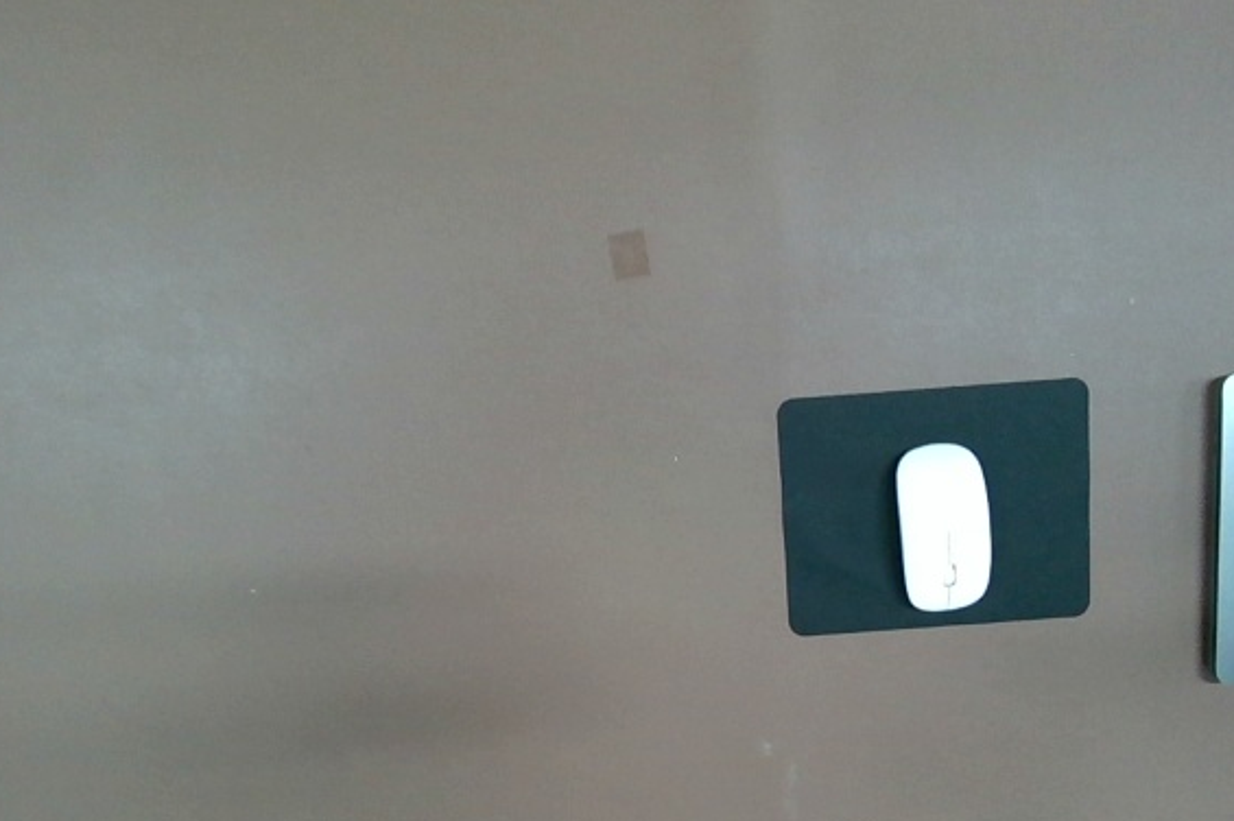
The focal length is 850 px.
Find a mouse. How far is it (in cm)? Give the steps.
Pixel: (942, 488)
Opposite edges: (938, 443), (952, 610)
Span in the image = √((952 - 938)² + (610 - 443)²) = 168 px
Real span ≈ 11.4 cm
Depth = focal length × real span / span in the image = 850 × 11.4 / 168 = 57.7 cm
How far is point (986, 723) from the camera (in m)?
0.59
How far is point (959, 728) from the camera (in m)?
0.59
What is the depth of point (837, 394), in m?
0.56
